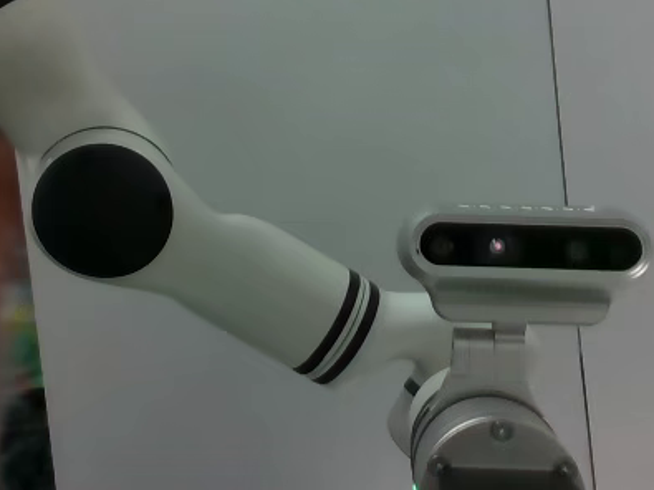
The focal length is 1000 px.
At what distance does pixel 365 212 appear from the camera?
2.395 ft

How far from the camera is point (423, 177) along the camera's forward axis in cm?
72.4

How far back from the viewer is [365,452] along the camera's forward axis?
745 mm

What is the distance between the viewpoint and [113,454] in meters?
0.762

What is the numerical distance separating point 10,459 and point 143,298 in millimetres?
369

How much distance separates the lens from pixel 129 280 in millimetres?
430

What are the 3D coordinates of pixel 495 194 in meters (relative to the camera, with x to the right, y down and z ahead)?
(0.122, -0.036, 0.720)

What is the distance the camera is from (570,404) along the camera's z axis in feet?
2.392

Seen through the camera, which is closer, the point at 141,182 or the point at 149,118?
the point at 141,182

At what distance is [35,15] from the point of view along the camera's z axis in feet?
1.381

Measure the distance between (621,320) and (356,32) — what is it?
28.2 cm

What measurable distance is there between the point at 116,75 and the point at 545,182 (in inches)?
12.64

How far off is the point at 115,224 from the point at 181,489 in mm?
395

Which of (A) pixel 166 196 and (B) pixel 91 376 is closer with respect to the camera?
(A) pixel 166 196

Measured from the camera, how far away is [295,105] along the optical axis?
0.727 metres

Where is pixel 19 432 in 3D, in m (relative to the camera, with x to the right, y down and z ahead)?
(-0.303, 0.184, 1.008)

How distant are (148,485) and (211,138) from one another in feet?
0.865

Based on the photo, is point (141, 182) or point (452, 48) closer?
point (141, 182)

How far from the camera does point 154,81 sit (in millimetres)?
730

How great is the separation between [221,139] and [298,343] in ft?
0.989

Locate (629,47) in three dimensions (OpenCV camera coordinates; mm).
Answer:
(214, -140, 704)
